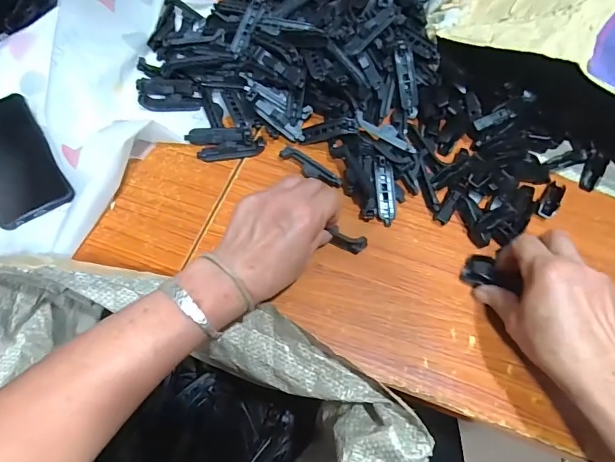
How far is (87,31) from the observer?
462 millimetres

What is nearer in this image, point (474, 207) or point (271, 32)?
point (474, 207)

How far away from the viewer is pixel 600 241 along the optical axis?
16.48 inches

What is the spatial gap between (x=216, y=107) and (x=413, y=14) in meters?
0.253

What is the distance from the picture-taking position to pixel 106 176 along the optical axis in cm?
40.1

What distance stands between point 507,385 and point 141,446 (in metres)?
0.401

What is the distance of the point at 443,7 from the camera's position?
46.8 cm

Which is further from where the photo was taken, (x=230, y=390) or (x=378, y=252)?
(x=230, y=390)

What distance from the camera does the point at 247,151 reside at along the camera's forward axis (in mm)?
447

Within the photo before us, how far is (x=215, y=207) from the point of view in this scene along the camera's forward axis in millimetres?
423

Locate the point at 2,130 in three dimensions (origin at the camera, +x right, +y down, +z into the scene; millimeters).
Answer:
(-342, -112, 451)

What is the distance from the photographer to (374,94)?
1.523 feet

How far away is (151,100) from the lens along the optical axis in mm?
477

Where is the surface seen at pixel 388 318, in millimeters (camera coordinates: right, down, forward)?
(76, 82, 377)

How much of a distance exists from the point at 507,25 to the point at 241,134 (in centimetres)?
29.2

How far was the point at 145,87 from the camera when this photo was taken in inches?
18.83

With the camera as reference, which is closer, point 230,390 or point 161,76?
point 161,76

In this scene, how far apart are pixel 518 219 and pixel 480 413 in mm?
194

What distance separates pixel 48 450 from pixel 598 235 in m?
0.512

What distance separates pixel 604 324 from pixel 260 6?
470mm

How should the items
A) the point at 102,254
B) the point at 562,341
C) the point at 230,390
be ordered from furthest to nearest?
1. the point at 230,390
2. the point at 102,254
3. the point at 562,341

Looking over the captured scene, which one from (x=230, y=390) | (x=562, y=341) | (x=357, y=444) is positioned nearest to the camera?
(x=562, y=341)

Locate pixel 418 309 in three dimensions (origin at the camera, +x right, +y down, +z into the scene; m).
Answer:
(0.106, 0.075, 0.382)
